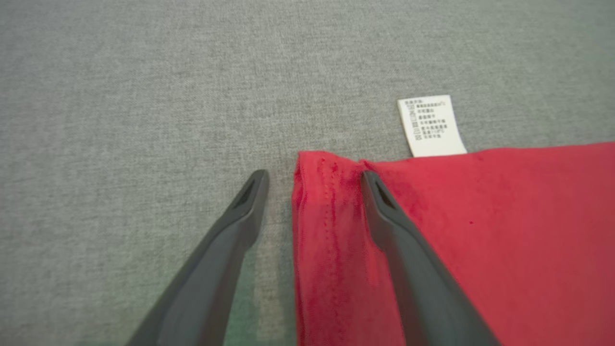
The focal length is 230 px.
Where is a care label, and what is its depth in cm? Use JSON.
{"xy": [432, 127], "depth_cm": 11.0}
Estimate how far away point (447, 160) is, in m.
0.105
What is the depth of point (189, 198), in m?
0.094
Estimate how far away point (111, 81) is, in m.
0.109
